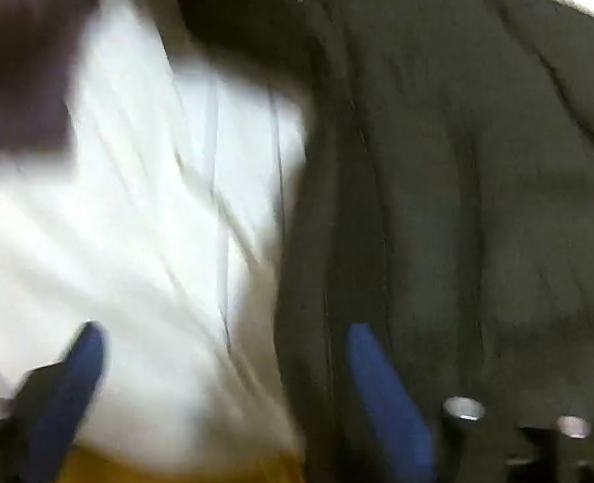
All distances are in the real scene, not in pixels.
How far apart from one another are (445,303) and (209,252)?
161 mm

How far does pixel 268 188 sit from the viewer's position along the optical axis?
0.983 feet

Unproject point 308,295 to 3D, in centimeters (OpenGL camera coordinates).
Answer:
(0.7, -3.2, -23.8)

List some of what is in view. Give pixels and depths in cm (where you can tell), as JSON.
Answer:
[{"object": "white-sheeted bed", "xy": [69, 259]}, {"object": "large black puffer jacket", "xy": [492, 193], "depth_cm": 30.7}]

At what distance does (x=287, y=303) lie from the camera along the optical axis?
23.8 centimetres

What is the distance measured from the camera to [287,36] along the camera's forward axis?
0.33m

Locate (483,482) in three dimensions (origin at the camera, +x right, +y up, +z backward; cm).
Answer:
(3.6, -4.3, -5.9)

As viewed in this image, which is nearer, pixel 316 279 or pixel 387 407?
pixel 387 407

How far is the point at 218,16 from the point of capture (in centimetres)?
32.7

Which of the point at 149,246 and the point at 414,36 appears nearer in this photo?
the point at 149,246

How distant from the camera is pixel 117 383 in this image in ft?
0.74

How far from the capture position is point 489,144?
32.9 centimetres

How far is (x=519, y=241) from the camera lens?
11.26 inches

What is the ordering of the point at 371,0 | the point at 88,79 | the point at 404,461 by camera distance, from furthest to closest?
the point at 371,0 → the point at 88,79 → the point at 404,461

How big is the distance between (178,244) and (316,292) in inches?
3.59

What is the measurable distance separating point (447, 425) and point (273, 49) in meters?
0.34

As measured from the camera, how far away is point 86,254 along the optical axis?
230mm

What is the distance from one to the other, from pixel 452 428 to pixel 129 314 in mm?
209
